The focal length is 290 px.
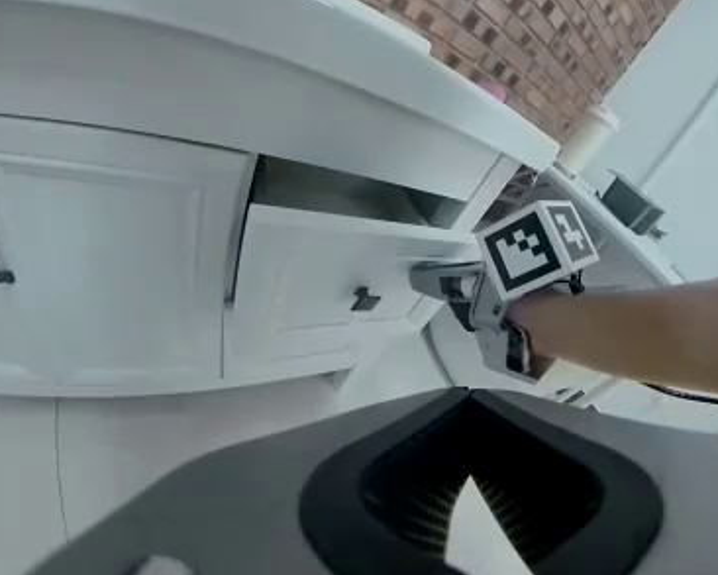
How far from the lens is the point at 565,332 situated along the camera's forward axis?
0.669 ft

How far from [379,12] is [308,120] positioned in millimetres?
749

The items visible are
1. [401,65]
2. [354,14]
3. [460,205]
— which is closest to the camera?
[354,14]

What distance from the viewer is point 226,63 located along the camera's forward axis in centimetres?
20.1

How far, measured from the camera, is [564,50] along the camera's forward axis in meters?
0.772

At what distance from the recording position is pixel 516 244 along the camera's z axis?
0.219m

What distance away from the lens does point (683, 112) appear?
0.652 meters

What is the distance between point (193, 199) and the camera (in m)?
0.291

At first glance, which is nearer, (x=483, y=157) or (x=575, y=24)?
(x=483, y=157)

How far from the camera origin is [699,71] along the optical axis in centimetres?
53.2

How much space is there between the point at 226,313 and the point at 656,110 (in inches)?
71.21

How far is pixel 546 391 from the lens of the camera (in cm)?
72.6

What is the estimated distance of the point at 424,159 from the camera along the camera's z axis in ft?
1.076

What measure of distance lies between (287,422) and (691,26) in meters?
2.414

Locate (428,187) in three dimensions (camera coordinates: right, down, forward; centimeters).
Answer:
(8.7, -13.2, 36.8)

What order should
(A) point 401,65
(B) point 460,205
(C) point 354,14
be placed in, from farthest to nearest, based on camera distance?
(B) point 460,205, (A) point 401,65, (C) point 354,14

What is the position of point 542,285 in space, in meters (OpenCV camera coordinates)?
(0.145, 0.002, 0.207)

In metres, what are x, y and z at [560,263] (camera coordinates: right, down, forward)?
(0.153, -0.015, 0.192)

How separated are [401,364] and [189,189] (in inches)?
30.78

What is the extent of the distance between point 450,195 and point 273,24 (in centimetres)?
30.2

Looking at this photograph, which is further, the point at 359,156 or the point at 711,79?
the point at 711,79

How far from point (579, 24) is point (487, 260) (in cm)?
133.8

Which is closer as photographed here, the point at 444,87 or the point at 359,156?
the point at 444,87
